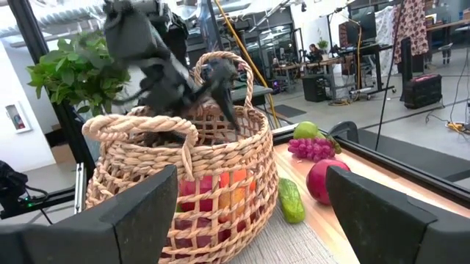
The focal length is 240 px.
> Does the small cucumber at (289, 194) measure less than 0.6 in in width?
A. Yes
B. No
B
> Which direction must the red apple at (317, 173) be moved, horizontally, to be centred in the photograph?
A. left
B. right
A
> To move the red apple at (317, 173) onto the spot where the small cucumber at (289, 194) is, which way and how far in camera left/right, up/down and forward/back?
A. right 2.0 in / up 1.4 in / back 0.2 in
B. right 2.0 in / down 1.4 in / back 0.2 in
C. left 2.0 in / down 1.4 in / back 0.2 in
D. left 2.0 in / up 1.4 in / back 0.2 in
C
